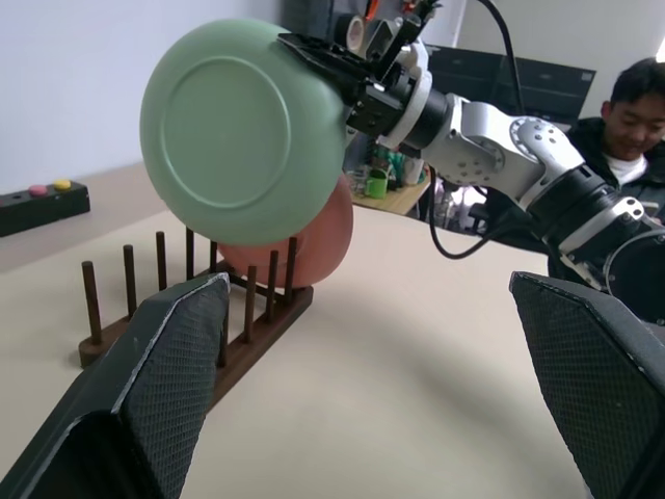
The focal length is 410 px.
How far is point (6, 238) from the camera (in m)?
0.514
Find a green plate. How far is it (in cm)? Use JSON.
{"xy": [243, 125], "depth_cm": 29.6}
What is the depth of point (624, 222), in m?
0.294
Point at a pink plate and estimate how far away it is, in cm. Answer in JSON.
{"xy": [324, 241], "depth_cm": 41.1}
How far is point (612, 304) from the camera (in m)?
0.073
